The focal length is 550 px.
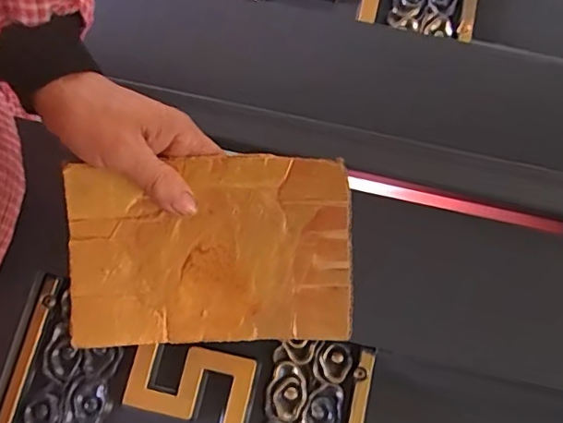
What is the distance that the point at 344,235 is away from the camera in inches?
12.80

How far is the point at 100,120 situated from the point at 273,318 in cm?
15.3

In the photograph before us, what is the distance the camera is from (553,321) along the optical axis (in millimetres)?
426

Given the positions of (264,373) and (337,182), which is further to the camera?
(264,373)

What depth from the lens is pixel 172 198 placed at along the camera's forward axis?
32.7cm

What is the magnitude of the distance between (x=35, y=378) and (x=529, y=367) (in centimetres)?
38.0

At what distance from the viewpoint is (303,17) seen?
49.1 centimetres

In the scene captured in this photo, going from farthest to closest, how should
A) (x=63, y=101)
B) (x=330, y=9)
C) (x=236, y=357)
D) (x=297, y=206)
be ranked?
(x=330, y=9), (x=236, y=357), (x=297, y=206), (x=63, y=101)

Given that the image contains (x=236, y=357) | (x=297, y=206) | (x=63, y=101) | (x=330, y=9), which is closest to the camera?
(x=63, y=101)

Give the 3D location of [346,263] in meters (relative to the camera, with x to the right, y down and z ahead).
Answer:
(0.038, 0.031, 0.326)

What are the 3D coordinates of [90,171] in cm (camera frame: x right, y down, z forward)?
(-11.3, -2.4, 32.7)

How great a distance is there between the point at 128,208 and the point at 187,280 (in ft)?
0.187

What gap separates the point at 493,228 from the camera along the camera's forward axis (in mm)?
442

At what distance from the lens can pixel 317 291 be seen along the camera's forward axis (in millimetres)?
333

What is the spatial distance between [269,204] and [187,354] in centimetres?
16.0

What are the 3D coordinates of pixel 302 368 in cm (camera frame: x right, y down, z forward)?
(1.6, 12.2, 42.9)

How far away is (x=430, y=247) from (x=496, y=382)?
0.114 meters

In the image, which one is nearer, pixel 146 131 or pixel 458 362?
pixel 146 131

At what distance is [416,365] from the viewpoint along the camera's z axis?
43.6 cm

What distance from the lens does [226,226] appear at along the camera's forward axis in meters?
0.338

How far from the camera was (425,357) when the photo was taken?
0.437 meters

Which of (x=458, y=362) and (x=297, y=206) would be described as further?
(x=458, y=362)

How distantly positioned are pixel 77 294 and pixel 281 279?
12.3cm
